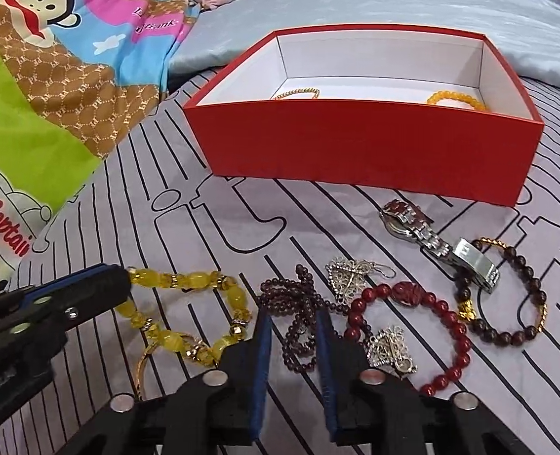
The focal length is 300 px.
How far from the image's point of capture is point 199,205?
0.227m

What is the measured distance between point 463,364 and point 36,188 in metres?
0.415

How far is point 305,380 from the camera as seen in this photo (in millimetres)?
133

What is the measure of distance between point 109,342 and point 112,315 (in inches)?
0.81

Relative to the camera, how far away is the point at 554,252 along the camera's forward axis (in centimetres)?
13.1

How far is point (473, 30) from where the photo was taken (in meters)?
0.294

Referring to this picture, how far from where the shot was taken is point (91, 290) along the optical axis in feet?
0.362

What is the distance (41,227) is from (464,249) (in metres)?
0.401

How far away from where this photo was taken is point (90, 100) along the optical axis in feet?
1.259

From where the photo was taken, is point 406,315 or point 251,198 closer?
point 406,315

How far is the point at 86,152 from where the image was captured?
0.369 m

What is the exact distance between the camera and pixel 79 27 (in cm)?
38.4

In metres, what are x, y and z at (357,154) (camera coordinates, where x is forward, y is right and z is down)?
(0.179, 0.047, -0.045)

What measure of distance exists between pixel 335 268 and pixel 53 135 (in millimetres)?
399

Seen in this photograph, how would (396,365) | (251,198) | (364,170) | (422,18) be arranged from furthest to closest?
(422,18) → (251,198) → (364,170) → (396,365)

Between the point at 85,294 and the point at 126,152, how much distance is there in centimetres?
26.0

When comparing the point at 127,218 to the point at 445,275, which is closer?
the point at 445,275

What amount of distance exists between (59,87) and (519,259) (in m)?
0.561

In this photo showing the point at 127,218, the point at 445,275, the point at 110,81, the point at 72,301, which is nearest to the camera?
the point at 72,301

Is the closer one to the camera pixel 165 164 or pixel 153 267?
pixel 153 267

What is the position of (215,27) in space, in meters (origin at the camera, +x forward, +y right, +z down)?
(0.504, -0.132, -0.396)

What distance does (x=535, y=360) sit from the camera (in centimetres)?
10.2

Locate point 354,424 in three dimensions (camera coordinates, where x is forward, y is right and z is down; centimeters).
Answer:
(6.1, 1.8, 4.7)
